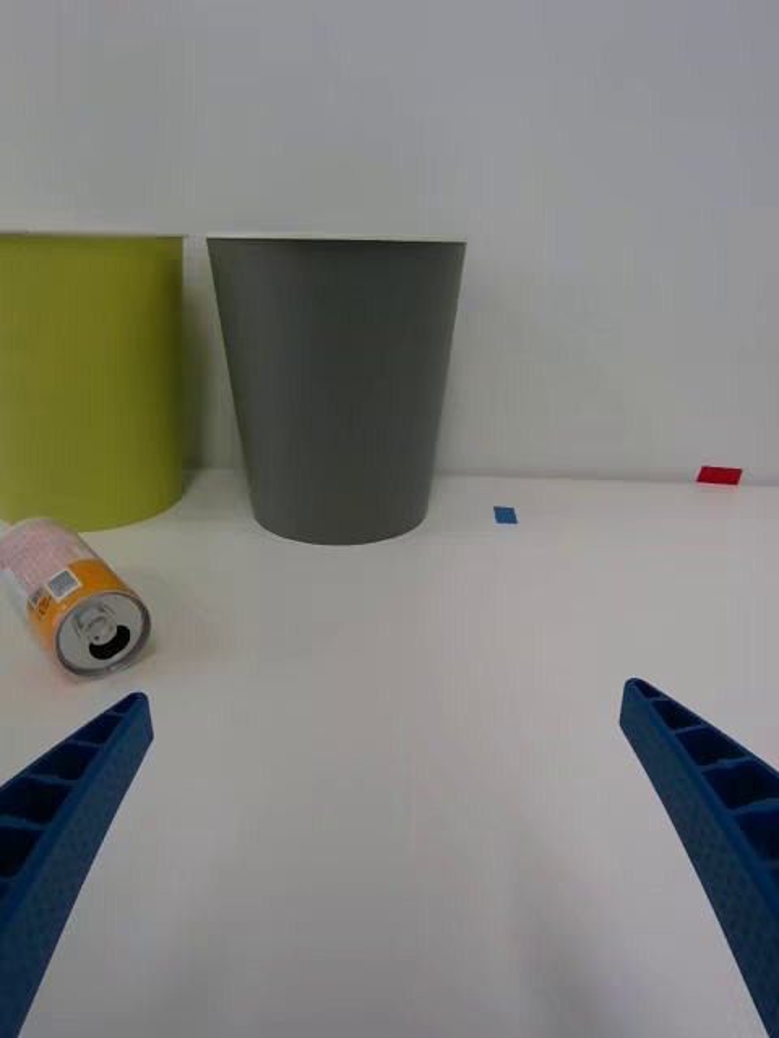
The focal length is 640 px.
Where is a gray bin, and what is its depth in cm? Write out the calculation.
Position in the image: (340, 380)
Endpoints: (330, 544), (336, 239)
Size in the image = √((336 - 330)² + (544 - 239)²) = 305 px
True size ≈ 22.6 cm
Depth = focal length × true size / size in the image = 640 × 22.6 / 305 = 47.4 cm
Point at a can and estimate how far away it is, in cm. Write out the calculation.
Position in the image: (77, 607)
Endpoints: (34, 632), (105, 561)
Size in the image = √((105 - 34)² + (632 - 561)²) = 100 px
True size ≈ 5.4 cm
Depth = focal length × true size / size in the image = 640 × 5.4 / 100 = 34.6 cm
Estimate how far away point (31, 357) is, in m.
0.45
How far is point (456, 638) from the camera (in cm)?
39.6
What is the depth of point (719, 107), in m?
0.53
